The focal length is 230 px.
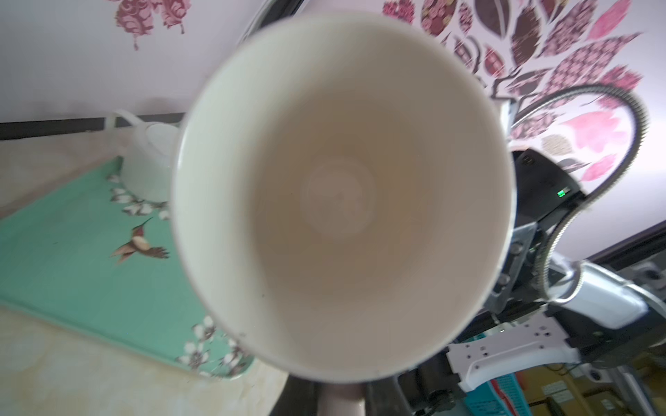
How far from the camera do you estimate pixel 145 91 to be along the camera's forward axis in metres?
0.465

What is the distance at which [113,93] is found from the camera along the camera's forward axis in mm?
413

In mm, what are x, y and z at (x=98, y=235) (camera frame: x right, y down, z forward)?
(-299, 44, 291)

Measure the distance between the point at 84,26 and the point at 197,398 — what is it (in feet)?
1.581

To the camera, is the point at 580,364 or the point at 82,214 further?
the point at 580,364

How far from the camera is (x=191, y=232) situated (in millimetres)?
58

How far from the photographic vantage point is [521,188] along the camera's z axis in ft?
0.754

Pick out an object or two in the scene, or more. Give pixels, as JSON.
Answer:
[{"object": "white mug", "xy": [342, 198]}]

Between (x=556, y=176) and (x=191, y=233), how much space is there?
288 mm

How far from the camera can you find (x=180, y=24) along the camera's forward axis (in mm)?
434

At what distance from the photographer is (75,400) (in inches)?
8.30

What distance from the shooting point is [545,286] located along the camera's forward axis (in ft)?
0.818

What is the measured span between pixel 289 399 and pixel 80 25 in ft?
1.649

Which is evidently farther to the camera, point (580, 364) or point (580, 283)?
point (580, 364)

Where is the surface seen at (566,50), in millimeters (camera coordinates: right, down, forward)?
(507, -302, 509)

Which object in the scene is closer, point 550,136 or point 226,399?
point 226,399

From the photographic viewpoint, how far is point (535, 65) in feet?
1.734

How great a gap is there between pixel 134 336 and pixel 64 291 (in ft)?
0.263
